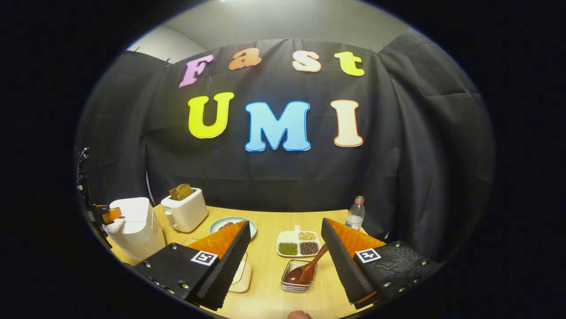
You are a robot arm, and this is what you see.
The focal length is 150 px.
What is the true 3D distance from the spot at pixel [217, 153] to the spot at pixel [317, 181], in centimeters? I get 58.2 centimeters.
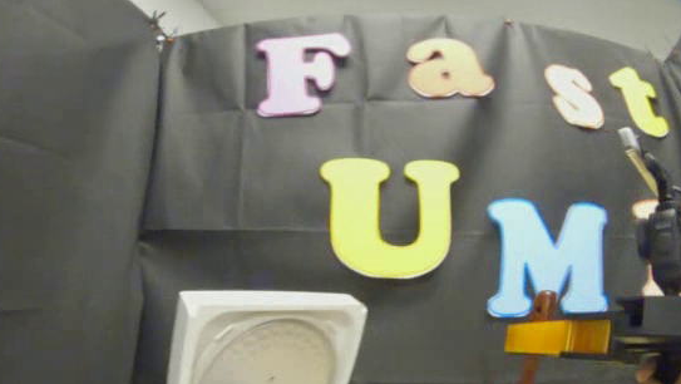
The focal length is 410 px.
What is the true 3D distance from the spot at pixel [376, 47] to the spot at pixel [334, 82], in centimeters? I get 22.0 centimeters.
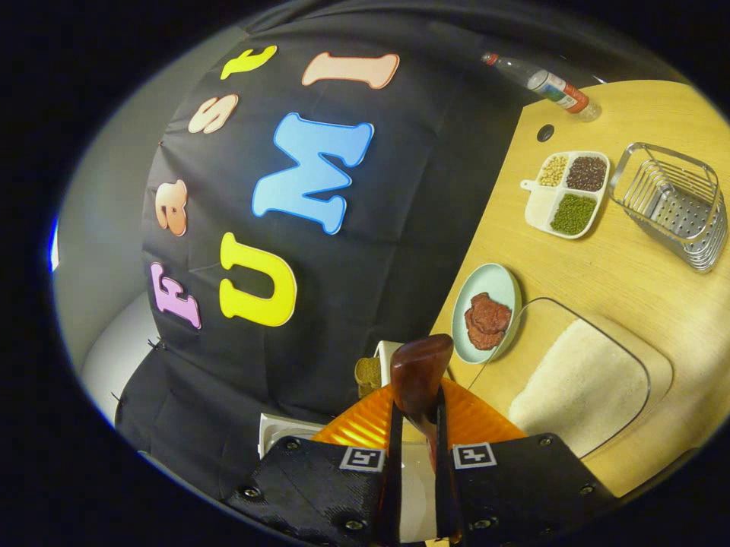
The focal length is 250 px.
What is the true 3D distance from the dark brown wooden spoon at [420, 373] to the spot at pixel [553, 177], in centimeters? I get 38.8 centimeters.
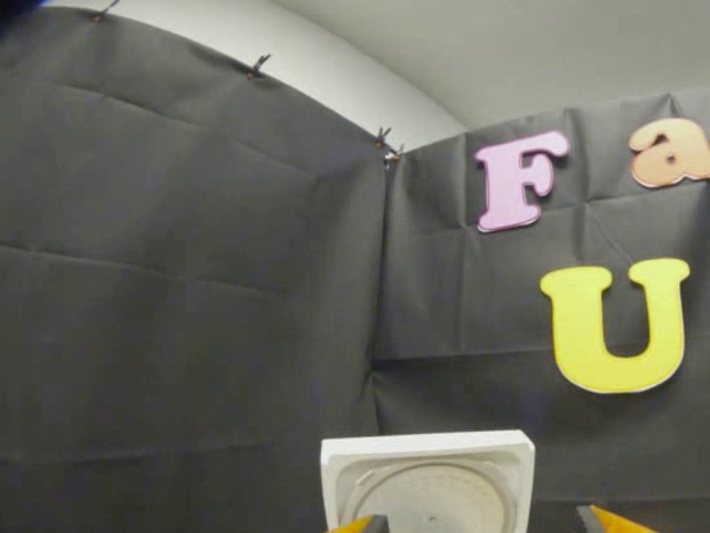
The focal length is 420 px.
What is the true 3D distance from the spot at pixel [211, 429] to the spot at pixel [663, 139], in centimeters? I get 141.7 centimeters.
